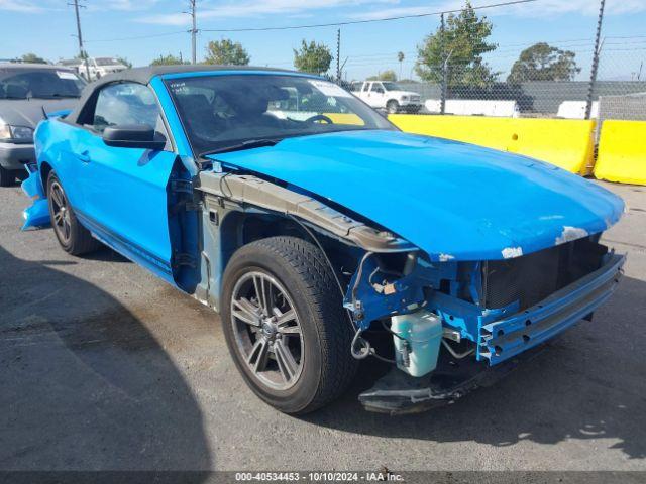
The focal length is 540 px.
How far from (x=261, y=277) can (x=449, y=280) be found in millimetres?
879

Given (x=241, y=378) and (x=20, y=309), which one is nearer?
(x=241, y=378)

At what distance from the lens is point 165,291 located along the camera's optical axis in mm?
4215

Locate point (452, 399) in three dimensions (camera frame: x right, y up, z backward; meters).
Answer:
(0.56, -0.68, -2.31)

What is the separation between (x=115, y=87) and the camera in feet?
13.7

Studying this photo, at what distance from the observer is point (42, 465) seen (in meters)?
2.33

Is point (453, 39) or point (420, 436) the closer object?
point (420, 436)

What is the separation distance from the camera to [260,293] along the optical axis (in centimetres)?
262

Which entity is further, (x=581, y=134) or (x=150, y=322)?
(x=581, y=134)

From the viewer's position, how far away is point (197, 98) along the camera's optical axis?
341 cm

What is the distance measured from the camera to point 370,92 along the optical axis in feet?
93.2

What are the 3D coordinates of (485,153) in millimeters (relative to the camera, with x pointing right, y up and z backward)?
(959, 523, -3182)

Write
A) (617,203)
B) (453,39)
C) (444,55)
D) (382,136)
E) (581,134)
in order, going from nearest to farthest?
(617,203) → (382,136) → (581,134) → (444,55) → (453,39)

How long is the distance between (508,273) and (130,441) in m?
1.87

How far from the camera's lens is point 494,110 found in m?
21.8

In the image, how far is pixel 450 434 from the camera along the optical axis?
2.54m

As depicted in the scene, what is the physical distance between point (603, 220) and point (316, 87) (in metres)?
2.32

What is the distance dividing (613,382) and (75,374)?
118 inches

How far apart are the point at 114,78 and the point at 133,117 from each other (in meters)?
0.59

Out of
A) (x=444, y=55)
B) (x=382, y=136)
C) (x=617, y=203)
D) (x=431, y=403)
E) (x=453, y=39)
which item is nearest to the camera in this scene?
(x=431, y=403)

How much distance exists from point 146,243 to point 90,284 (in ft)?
3.97

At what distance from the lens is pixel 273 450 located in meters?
2.43

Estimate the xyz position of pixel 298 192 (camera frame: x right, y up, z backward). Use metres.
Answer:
(-0.12, 0.24, -2.53)
